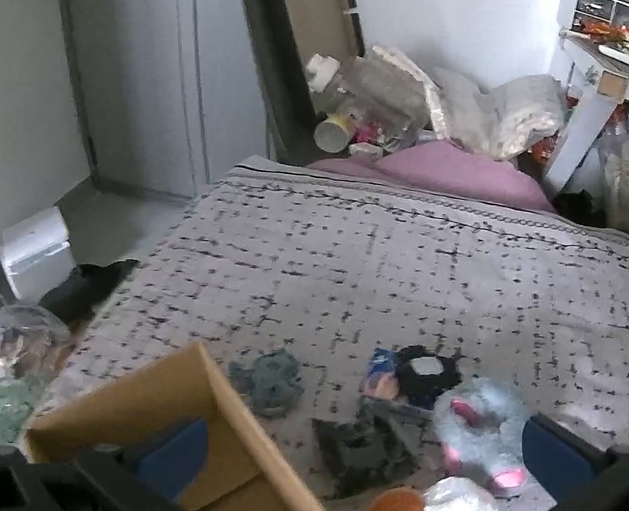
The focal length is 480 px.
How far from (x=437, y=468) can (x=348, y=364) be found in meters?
0.135

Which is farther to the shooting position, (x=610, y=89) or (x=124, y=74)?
(x=124, y=74)

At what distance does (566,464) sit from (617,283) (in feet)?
1.683

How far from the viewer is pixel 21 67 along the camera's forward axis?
1156mm

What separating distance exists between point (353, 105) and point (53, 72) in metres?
1.057

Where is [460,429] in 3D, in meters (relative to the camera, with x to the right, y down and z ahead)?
(0.103, 0.122, 0.312)

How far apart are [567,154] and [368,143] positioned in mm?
350

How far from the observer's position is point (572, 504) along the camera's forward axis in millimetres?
63

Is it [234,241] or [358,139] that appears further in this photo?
[358,139]

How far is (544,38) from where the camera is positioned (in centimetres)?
88.5

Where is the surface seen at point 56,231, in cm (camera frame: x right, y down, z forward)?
(-71.4, -8.1, 118.5)

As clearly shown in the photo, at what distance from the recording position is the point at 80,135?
148.9 centimetres

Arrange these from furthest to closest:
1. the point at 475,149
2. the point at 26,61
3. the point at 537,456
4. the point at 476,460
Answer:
the point at 26,61 > the point at 475,149 > the point at 476,460 > the point at 537,456

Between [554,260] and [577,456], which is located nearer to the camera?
[577,456]

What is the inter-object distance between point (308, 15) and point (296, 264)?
0.551 metres

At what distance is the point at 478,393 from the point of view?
33.5 cm

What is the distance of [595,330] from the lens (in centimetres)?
45.4

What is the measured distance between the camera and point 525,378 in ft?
1.354

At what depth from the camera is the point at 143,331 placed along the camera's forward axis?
46.8 centimetres

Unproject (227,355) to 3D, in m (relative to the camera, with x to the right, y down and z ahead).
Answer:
(-0.086, 0.095, 0.454)

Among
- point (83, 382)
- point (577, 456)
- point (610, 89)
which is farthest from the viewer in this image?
point (610, 89)

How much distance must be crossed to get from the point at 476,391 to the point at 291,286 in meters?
0.244

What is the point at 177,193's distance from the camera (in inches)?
59.98
